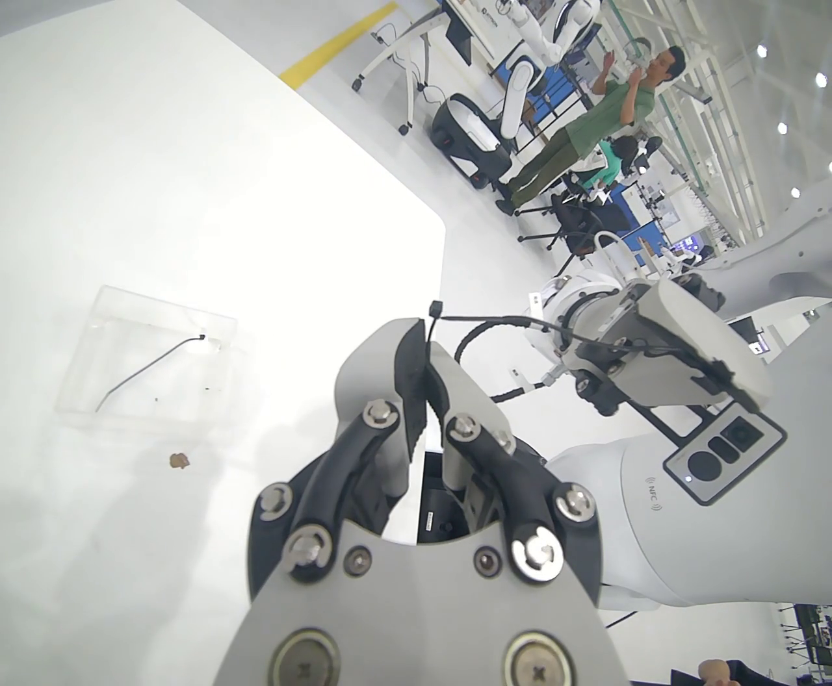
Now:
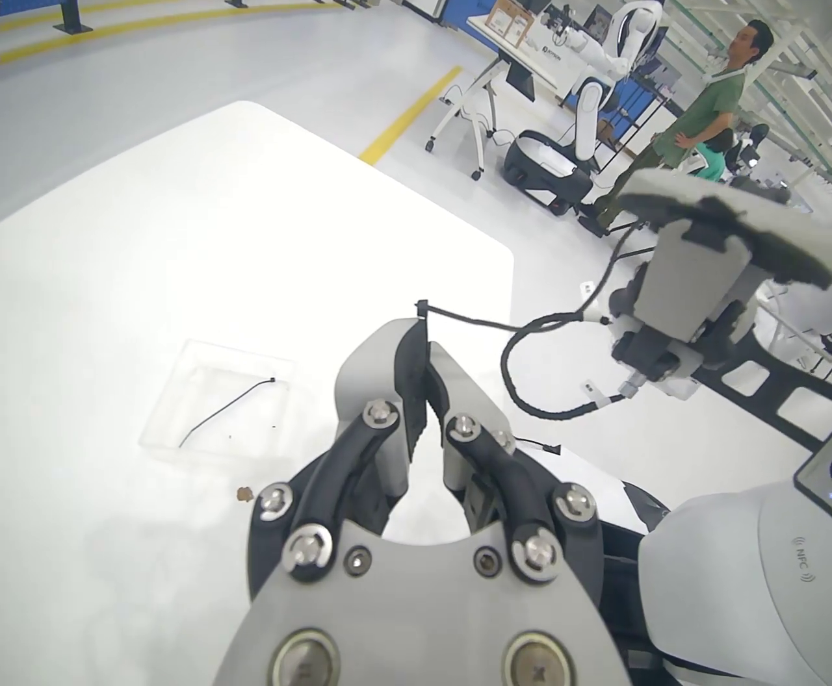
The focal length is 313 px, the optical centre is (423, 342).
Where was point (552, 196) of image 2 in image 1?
[474, 168]
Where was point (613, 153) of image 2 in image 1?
[532, 137]
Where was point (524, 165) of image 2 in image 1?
[452, 130]
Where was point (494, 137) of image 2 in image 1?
[424, 92]
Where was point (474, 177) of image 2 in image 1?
[402, 131]
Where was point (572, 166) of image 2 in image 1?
[496, 142]
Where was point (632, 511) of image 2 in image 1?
hidden
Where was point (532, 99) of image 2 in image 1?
[468, 62]
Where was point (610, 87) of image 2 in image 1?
[540, 70]
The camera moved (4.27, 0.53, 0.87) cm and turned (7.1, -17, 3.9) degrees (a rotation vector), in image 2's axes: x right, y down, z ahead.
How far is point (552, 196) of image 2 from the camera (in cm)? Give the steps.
In image 1: (474, 168)
Lens distortion: small
Corrected for the turn = (474, 168) rotated by (-7.1, 17, -3.9) degrees = (559, 197)
Parallax in x = 559 - 552 = 7 px, too small to triangulate
Depth by eye: about 257.6 cm
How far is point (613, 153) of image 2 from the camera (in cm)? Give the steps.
In image 1: (532, 137)
Lens distortion: too large to triangulate
Depth by eye: about 361.0 cm
